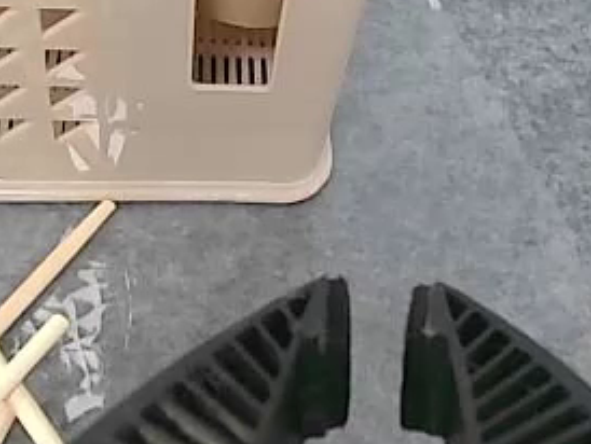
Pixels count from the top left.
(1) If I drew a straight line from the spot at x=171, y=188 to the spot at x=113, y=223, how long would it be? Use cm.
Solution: The distance is about 2.1 centimeters.
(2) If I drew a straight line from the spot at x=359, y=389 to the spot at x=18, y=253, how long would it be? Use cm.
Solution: The distance is about 11.2 centimeters.
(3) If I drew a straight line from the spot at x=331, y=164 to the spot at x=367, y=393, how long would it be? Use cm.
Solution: The distance is about 8.2 centimeters.
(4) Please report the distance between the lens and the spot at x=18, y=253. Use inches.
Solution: The spot at x=18, y=253 sits about 12.3 inches away.
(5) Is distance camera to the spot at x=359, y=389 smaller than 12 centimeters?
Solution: nope
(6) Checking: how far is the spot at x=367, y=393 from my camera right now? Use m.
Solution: I'd say 0.299 meters.
